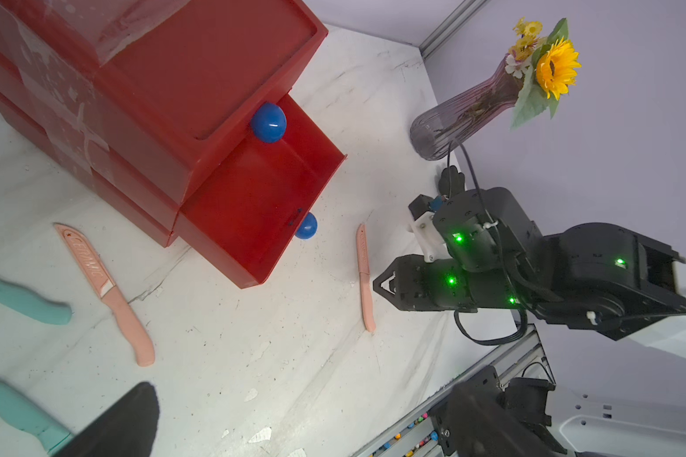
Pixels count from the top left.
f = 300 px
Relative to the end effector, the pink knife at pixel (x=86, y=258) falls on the left.
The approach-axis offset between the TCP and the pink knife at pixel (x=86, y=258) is 8.3 inches.
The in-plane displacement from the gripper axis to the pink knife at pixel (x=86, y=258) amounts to 9.4 inches left and 3.2 inches down.
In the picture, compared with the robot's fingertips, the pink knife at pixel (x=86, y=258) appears higher.
